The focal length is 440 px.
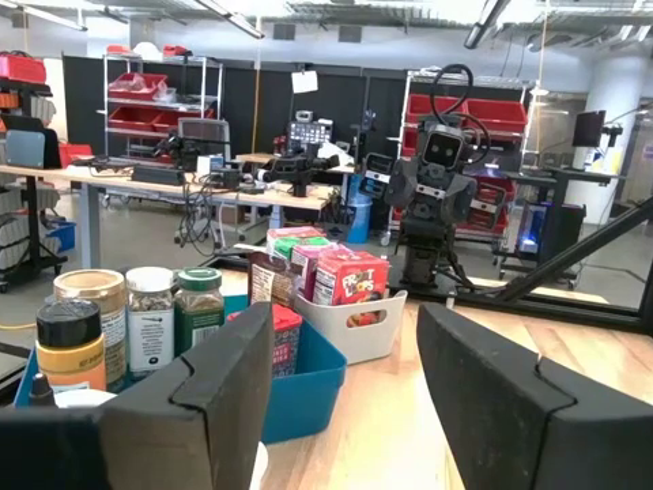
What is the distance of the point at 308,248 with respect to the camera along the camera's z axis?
0.534m

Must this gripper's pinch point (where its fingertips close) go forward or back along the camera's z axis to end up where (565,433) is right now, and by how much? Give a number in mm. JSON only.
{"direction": "back", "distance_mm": 54}

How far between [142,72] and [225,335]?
5.374 meters

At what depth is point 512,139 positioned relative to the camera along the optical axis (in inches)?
166.61

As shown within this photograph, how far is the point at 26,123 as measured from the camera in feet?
7.621

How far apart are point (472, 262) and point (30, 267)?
3.411 m

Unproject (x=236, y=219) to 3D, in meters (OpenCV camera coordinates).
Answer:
(-0.837, -0.231, 4.030)

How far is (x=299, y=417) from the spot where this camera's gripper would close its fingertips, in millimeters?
294

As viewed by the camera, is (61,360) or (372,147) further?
(372,147)

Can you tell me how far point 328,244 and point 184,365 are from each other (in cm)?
49.3

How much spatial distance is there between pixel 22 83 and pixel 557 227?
12.738ft

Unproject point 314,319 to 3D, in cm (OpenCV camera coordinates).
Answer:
(-1.3, 8.0, 47.5)

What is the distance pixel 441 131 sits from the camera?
609 millimetres

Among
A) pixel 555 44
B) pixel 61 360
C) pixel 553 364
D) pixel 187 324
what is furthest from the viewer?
pixel 555 44

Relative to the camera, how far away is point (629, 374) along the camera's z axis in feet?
1.858

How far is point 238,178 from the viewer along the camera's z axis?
227.3 cm

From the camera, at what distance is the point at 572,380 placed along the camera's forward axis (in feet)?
0.220

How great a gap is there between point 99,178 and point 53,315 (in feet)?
7.010

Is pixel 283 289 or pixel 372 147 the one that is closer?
pixel 283 289

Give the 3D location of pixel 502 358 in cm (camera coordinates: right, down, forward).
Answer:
(2.9, 1.9, 7.5)

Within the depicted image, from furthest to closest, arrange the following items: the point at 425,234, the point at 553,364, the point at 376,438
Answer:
the point at 425,234, the point at 376,438, the point at 553,364

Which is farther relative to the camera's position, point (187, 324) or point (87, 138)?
point (87, 138)

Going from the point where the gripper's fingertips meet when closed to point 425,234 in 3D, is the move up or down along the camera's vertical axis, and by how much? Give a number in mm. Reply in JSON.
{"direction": "up", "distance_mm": 37}

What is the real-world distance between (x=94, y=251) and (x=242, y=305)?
2706 mm

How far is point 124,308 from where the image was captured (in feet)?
1.331

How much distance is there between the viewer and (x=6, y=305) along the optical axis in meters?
2.409

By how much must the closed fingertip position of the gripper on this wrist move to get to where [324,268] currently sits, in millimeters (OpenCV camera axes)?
(-8, 6, 376)
